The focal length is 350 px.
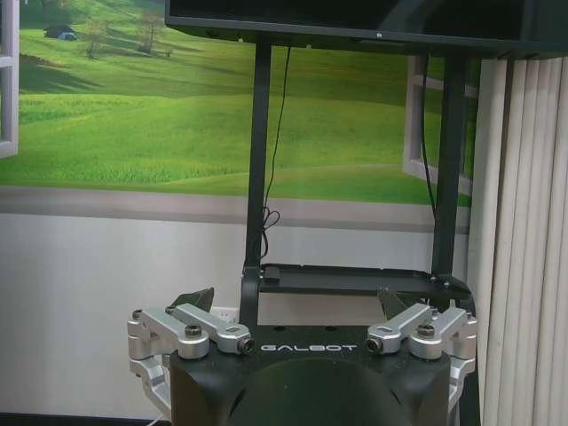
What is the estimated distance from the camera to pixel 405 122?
1.04 meters

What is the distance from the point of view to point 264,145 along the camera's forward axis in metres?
0.90

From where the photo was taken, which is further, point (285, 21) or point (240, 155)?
point (240, 155)

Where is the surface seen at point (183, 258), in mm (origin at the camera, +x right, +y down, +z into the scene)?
(-297, 131, 1065)

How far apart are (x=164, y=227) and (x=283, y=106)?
0.51 m

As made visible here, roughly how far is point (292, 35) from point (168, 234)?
65.7 cm

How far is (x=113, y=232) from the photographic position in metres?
1.06

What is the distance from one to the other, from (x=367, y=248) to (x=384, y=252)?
5.3 cm

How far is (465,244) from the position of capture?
1051mm

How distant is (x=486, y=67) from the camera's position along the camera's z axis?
95.1cm

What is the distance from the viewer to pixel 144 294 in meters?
1.07

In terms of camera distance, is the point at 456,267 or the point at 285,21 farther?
the point at 456,267

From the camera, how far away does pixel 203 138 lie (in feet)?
3.43

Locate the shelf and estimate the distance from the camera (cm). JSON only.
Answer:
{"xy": [355, 280], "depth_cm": 84.7}

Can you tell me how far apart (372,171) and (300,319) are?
19.78 inches

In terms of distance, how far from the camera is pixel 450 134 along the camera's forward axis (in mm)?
926

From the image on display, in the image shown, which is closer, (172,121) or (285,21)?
(285,21)

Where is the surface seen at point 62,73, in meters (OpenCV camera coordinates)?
(-0.655, -0.431, 1.034)
